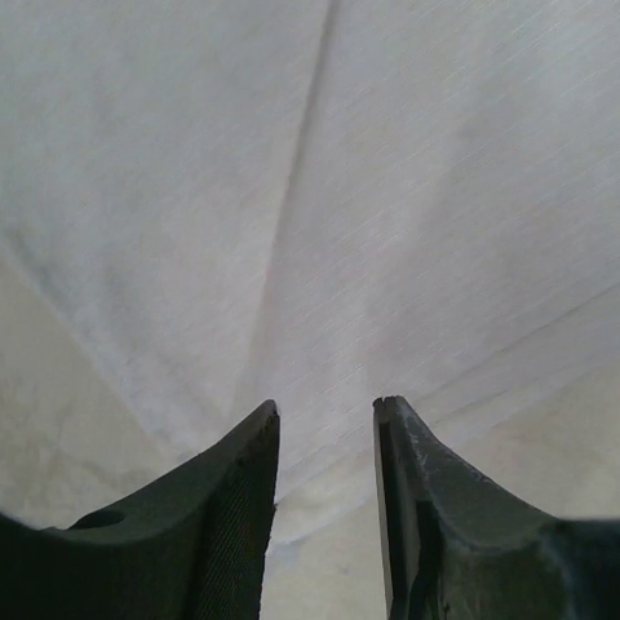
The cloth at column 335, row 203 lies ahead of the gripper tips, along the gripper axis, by 3 inches.
